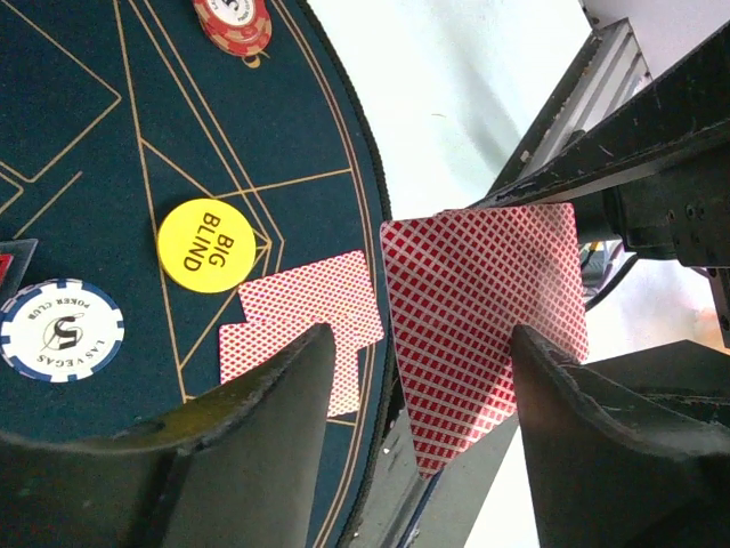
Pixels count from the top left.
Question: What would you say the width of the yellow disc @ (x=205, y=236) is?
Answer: Looks like 49 mm.

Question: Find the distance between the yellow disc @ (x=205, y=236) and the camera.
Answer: 260 mm.

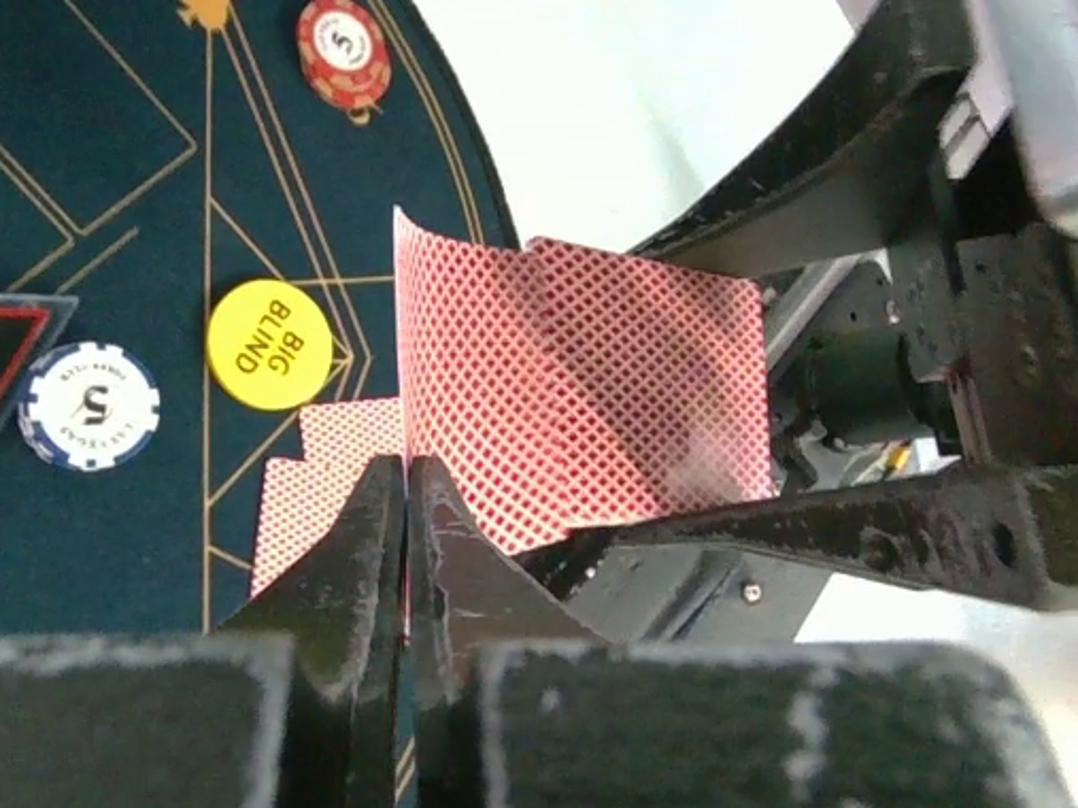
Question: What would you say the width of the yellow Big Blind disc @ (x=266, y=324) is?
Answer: Looks like 50 mm.

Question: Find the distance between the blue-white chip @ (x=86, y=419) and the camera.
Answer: 288 mm.

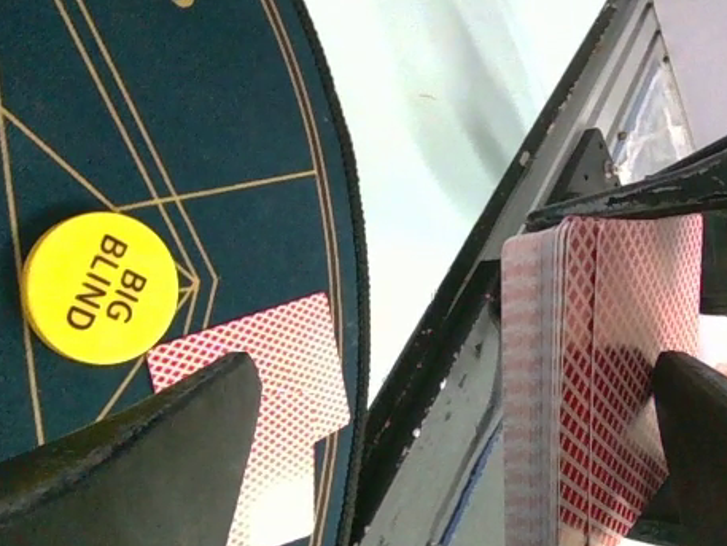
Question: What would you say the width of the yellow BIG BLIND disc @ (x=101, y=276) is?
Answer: Looks like 48 mm.

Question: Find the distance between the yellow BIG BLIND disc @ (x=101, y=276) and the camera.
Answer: 223 mm.

